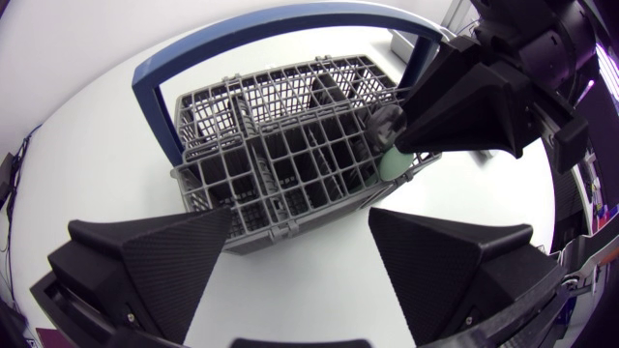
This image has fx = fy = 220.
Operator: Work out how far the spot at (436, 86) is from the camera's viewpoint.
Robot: That's 13.4 cm.
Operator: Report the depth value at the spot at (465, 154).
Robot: Roughly 32.8 cm from the viewpoint.
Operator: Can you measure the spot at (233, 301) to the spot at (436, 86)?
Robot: Somewhere around 29.0 cm.
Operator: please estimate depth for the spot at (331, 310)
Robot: Approximately 20.8 cm.
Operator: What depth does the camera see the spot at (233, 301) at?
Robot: 20.5 cm or so.
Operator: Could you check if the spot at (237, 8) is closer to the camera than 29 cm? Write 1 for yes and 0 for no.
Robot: 0
